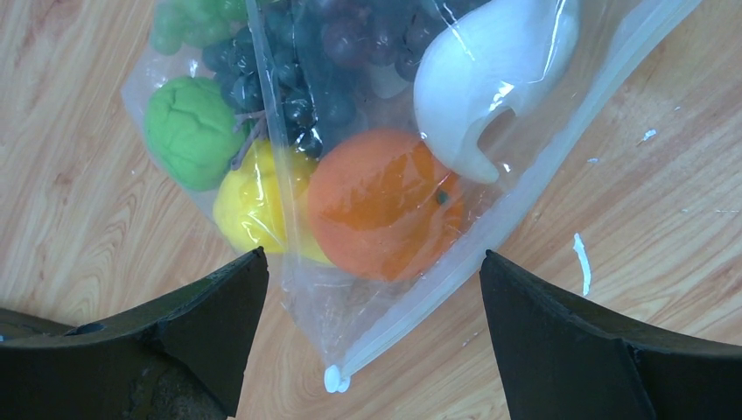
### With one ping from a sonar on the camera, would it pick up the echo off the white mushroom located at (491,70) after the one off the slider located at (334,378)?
No

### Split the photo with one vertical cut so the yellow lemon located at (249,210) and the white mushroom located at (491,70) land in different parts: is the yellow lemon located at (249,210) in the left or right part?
Left

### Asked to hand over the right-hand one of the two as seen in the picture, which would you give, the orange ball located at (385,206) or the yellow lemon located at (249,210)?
The orange ball

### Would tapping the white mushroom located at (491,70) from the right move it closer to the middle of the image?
Yes

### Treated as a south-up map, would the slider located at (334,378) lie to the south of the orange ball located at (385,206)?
No

